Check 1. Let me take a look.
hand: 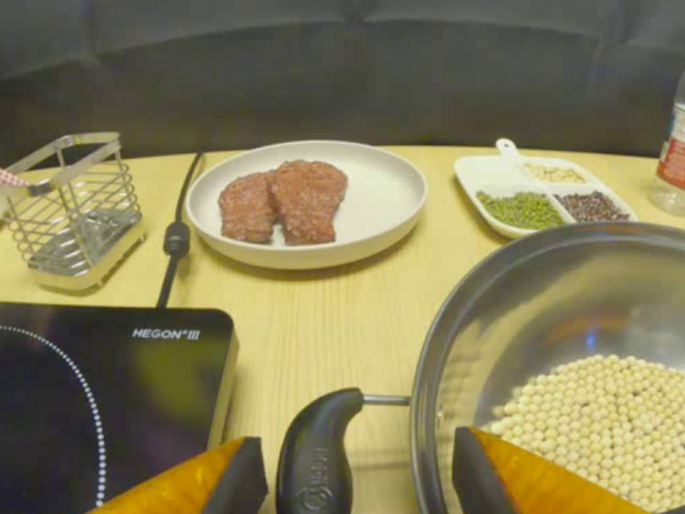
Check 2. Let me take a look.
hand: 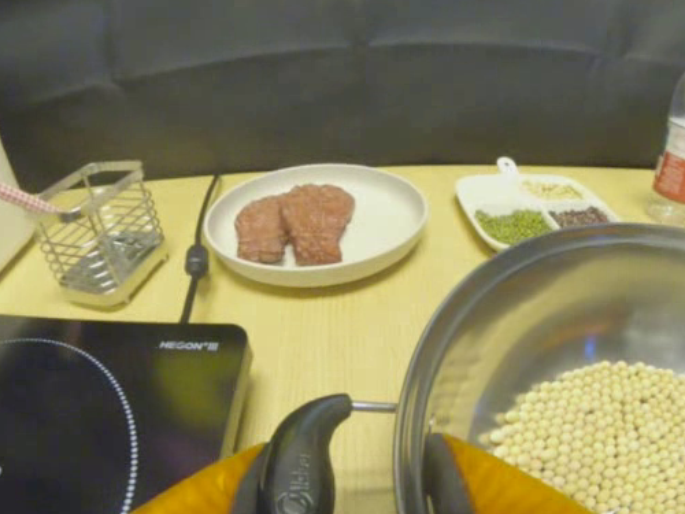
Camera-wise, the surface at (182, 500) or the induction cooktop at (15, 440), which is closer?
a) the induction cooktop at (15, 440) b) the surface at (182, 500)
b) the surface at (182, 500)
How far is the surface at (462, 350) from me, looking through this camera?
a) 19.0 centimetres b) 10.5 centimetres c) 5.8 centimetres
a) 19.0 centimetres
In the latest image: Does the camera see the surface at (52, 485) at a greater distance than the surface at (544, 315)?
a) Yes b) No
b) No
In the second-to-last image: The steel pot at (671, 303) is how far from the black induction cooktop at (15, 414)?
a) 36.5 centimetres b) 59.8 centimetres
a) 36.5 centimetres
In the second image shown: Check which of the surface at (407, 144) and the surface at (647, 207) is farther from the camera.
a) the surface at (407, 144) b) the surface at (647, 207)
a) the surface at (407, 144)
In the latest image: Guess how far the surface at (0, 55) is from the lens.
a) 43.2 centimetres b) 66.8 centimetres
a) 43.2 centimetres
